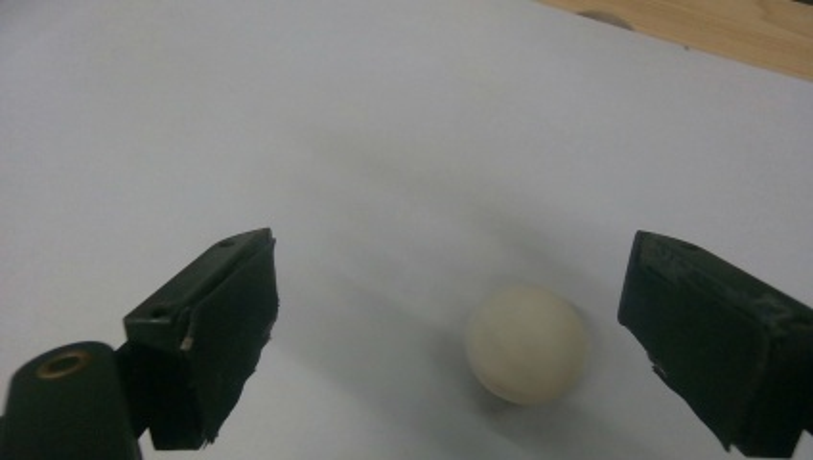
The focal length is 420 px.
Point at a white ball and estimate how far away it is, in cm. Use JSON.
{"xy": [526, 336], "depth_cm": 12.9}
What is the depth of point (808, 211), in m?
0.183
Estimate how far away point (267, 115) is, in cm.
22.5
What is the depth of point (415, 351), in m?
0.165
